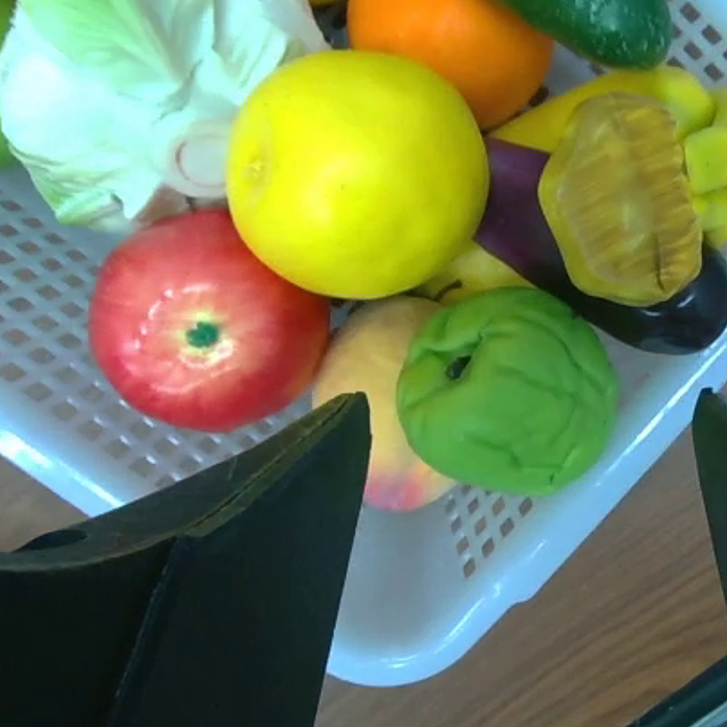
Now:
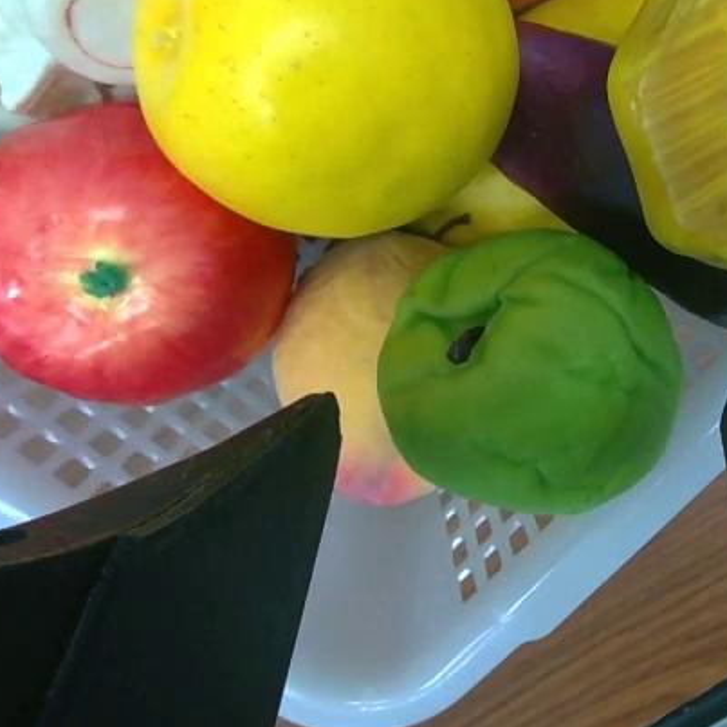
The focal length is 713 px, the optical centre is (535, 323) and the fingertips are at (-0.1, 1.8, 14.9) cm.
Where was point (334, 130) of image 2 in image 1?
[366, 227]
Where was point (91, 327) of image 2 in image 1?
[192, 369]
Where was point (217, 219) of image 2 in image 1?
[280, 289]
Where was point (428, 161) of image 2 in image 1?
[428, 243]
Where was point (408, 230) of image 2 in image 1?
[414, 293]
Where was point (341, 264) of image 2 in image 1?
[364, 321]
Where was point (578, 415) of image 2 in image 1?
[537, 411]
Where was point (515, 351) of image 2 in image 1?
[492, 369]
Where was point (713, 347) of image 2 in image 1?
[643, 366]
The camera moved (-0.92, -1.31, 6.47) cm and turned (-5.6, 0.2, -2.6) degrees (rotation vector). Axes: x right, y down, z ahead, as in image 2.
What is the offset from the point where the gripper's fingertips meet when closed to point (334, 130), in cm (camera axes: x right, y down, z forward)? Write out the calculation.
In image 1: (366, 227)
Lens distortion: small
Corrected for the turn = (366, 227) rotated by (5.6, -0.2, 2.6) degrees = (366, 147)
Shift in x = 366 − 334 = 32 px
Pixels from centre = 366 − 535 = -169 px
Depth = (focal length × move right − pixels from centre × move ahead) ÷ shift = (713 × (-0.92) − (-169) × 6.47) ÷ 32 = (-655.96 − (-1093.43)) ÷ 32 = 437.47 ÷ 32 = 13.7 cm
Right of the camera = (x − centre x) × depth ÷ focal length = (334 − 535) × 13.7 ÷ 713 = -3.9 cm
Down from the camera = (y − centre y) × depth ÷ focal length = (130 − 323) × 13.7 ÷ 713 = -3.7 cm
Offset = (right, down, depth) − fingertips = (-3.9, -3.7, 13.7) − (-0.1, 1.8, 14.9) = (-3.8, -5.5, -1.2) cm
Between the fingers? no
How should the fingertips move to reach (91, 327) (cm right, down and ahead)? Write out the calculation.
In image 1: (192, 369)
Lens distortion: small
Corrected for the turn = (192, 369) rotated by (5.6, -0.2, 2.6) degrees = (189, 284)
Shift in x = 189 − 91 = 98 px
Pixels from centre = 189 − 535 = -346 px
Depth = (focal length × move right − pixels from centre × move ahead) ÷ shift = (713 × (-0.92) − (-346) × 6.47) ÷ 98 = (-655.96 − (-2238.62)) ÷ 98 = 1582.66 ÷ 98 = 16.1 cm
Right of the camera ≈ -10.2 cm
Down from the camera ≈ 0.1 cm
Offset = (right, down, depth) − fingertips = (-10.2, 0.1, 16.1) − (-0.1, 1.8, 14.9) = (-10.1, -1.7, 1.2) cm
Between the fingers? no
